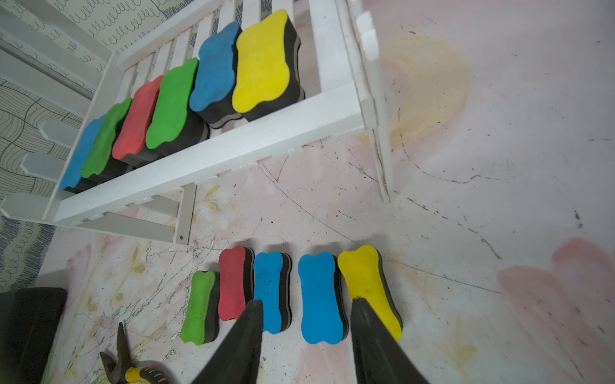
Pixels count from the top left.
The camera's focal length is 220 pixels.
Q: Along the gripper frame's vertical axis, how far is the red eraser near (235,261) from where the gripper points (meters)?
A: down 0.095 m
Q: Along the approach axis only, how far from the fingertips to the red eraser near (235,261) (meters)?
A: 0.124 m
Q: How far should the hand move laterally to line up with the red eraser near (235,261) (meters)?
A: left 0.081 m
